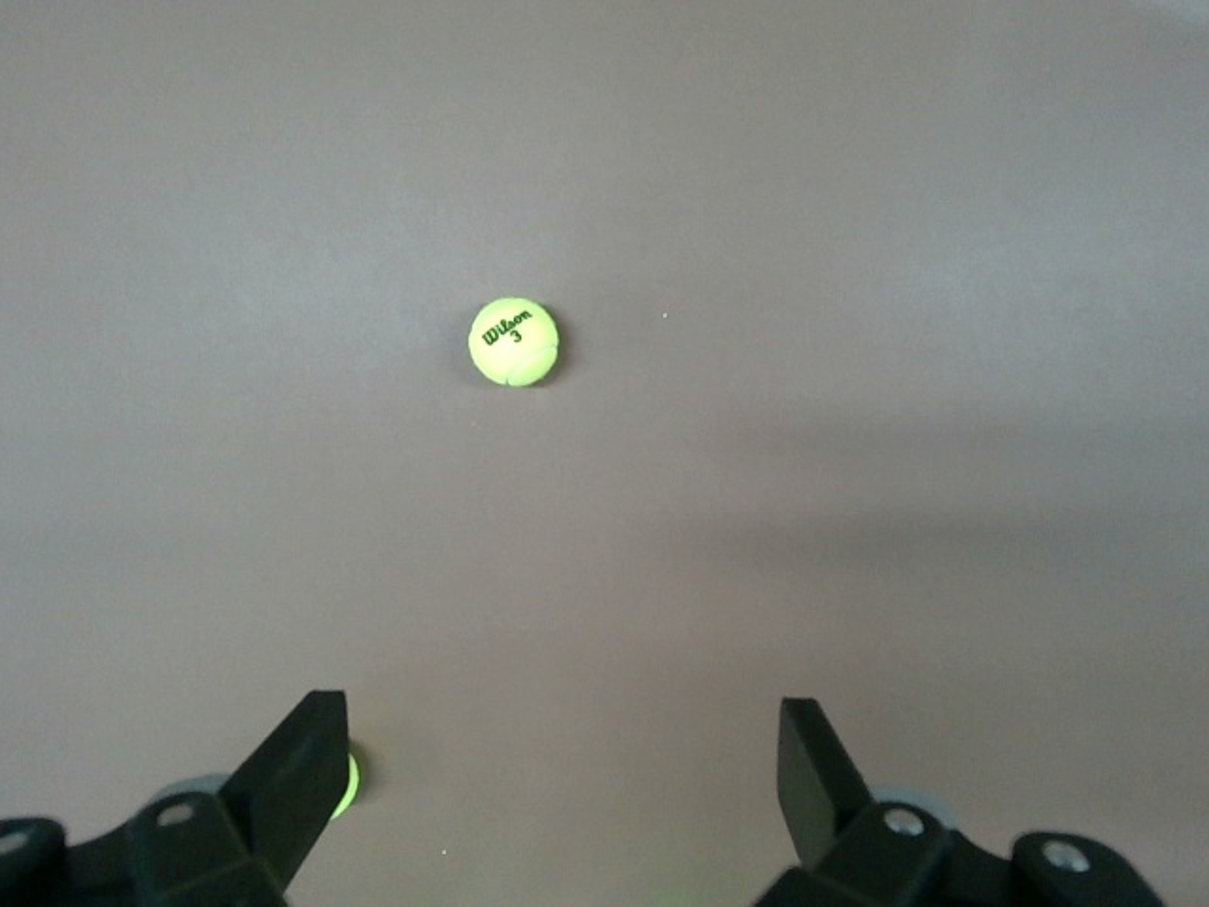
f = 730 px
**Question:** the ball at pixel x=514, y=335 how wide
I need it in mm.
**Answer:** 67 mm

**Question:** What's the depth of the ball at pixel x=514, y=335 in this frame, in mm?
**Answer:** 546 mm

